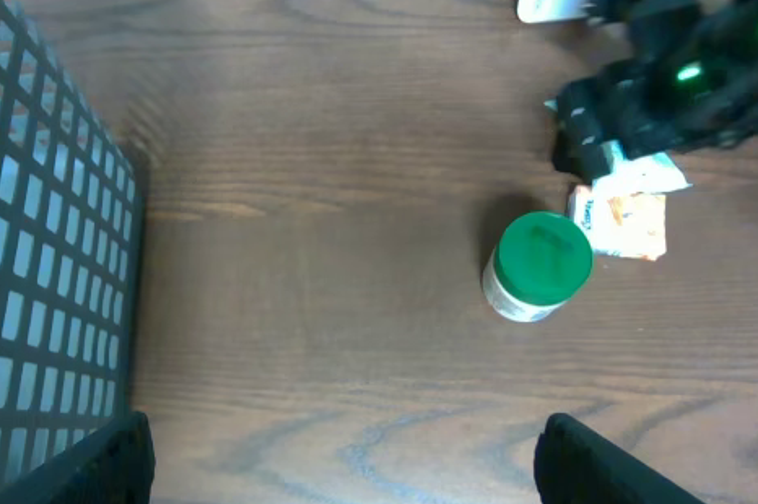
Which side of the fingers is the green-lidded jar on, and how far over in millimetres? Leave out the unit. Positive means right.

+140

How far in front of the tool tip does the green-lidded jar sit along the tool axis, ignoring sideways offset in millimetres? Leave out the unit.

257

